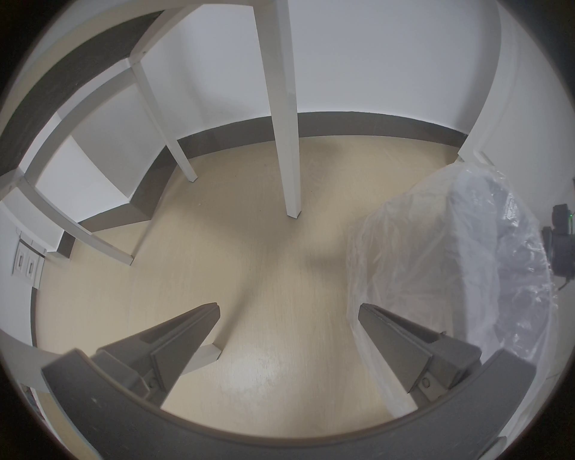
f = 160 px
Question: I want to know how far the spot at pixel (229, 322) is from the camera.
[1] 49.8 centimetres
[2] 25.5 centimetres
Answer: 2

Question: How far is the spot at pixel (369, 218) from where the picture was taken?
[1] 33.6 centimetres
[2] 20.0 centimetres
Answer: 1

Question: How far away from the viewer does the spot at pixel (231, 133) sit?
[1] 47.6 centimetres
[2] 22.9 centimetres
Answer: 1

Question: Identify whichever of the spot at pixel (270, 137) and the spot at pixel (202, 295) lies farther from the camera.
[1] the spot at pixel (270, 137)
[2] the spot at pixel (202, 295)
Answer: 1

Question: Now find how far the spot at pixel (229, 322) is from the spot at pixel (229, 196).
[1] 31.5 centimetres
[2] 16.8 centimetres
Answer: 1

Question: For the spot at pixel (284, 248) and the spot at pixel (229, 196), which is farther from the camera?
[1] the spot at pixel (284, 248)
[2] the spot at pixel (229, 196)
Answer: 2

